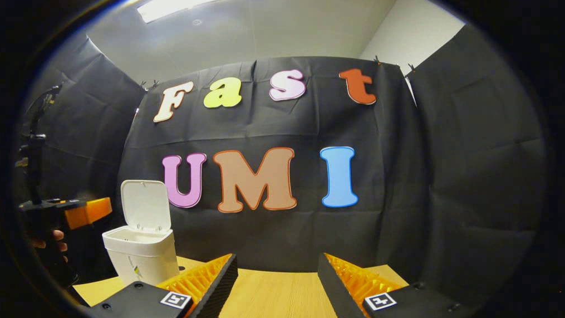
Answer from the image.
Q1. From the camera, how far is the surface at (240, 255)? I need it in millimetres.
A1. Depth: 699 mm.

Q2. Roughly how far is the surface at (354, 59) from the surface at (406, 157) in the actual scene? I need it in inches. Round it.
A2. About 30 in apart.

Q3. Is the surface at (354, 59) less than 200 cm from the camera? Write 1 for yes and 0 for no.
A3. 1

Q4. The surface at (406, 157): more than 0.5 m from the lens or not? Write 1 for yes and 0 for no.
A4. 1

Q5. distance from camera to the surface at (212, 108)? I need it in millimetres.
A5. 915 mm, roughly.

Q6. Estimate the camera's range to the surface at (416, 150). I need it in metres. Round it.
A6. 0.73 m or so.

